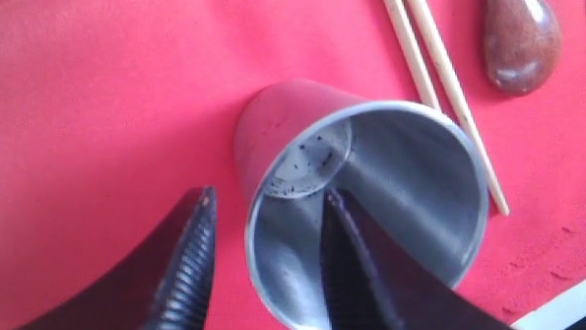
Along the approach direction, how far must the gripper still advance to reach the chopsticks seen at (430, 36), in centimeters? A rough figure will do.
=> roughly 12 centimeters
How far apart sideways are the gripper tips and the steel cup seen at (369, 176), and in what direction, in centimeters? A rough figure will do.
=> 4 centimeters right
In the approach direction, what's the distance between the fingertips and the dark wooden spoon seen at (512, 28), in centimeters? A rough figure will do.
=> roughly 12 centimeters
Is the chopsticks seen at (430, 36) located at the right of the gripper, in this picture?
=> yep
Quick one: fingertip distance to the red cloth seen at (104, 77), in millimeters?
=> roughly 107 millimeters
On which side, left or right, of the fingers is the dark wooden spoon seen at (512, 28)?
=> right
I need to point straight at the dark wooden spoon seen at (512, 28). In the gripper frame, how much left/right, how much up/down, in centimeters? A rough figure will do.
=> 11 centimeters right and 2 centimeters up
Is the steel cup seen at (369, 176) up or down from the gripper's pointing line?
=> down
